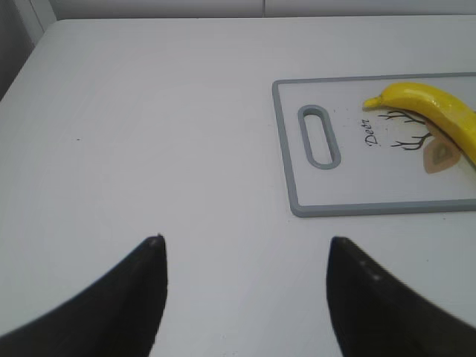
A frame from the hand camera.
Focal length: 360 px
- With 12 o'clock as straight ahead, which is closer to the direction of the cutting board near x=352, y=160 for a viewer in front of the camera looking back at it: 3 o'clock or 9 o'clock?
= 9 o'clock
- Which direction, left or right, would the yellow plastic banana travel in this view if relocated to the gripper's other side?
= left
